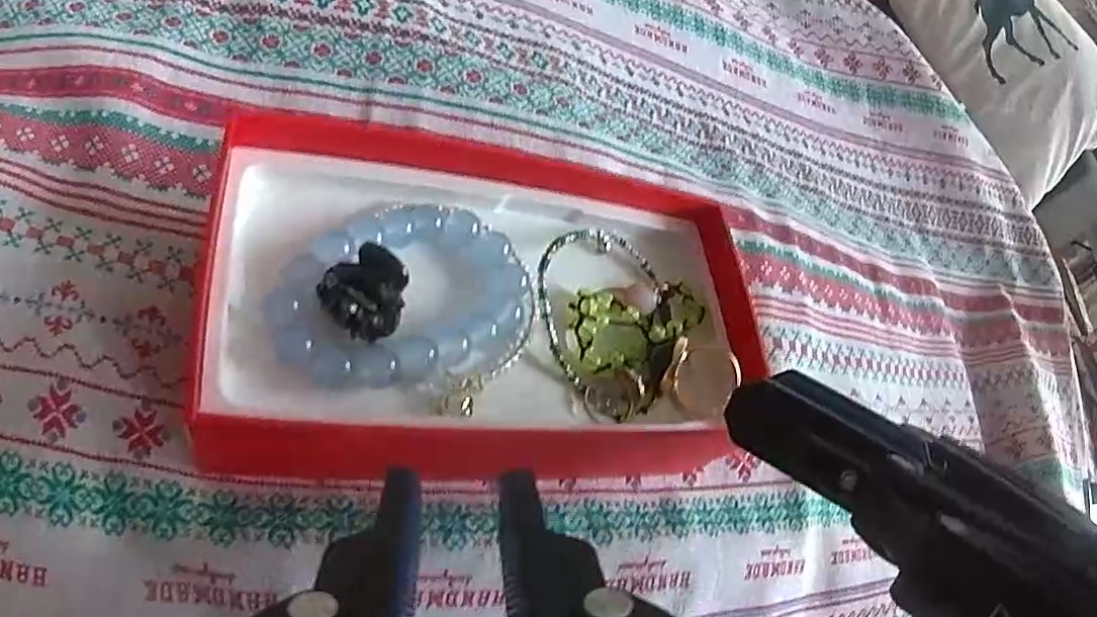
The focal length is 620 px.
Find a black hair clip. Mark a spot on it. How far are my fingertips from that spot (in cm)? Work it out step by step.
Where the fingertips would meet: at (456, 496), depth ≈ 13.1 cm
Black hair clip: at (364, 293), depth ≈ 16.3 cm
Forward = object depth - fingertip depth = 16.3 - 13.1 = 3.2 cm
Right of the fingertips ≈ -2.4 cm
Down from the fingertips ≈ -4.5 cm
Total distance = √(forward² + right² + down²) = √(3.2² + (-2.4)² + (-4.5)²) = 6.0 cm
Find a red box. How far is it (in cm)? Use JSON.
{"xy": [455, 457], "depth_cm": 16.7}
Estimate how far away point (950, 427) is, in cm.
30.5
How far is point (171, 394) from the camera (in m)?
0.176
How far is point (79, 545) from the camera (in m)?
0.145
